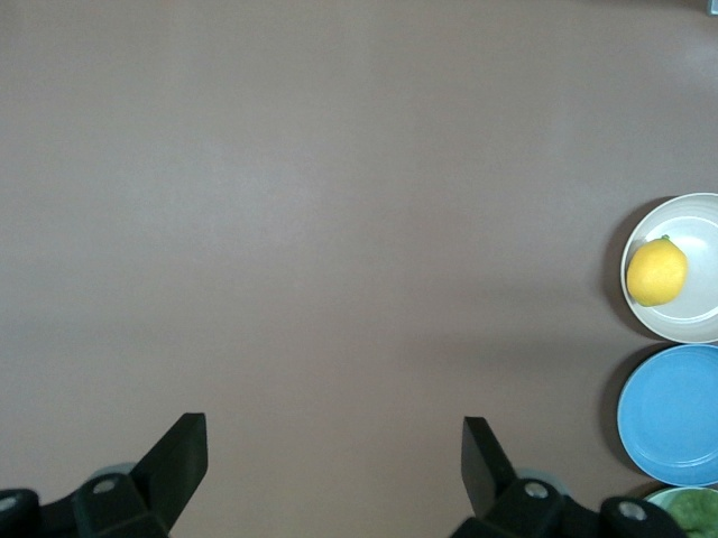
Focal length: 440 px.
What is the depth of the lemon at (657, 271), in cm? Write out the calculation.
Actual size ~ 7.7 cm
Endpoints: (633, 295), (680, 251)
Size in pixels = sqrt((680 - 633)**2 + (295 - 251)**2) = 64 px
Depth = focal length * actual size / size in pixels = 440 * 7.7 / 64 = 52.9 cm
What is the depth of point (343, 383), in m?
0.62
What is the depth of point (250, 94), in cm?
59.0
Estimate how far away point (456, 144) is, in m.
0.58
